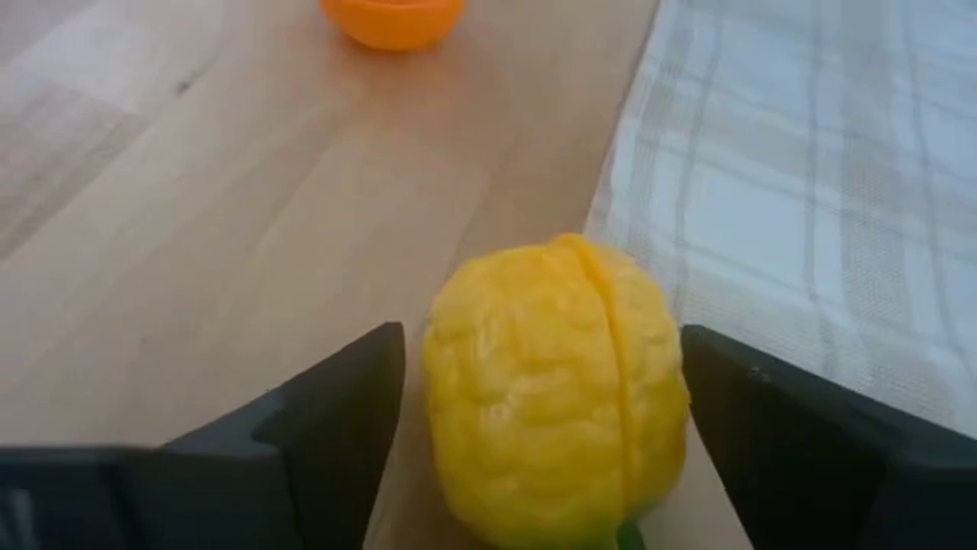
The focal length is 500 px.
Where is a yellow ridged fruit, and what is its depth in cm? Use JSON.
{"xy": [557, 394], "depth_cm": 7.7}
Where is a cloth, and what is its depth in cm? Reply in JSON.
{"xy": [785, 199], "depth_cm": 15.5}
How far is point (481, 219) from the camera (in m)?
0.142
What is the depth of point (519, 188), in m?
0.149
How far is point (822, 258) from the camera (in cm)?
14.6
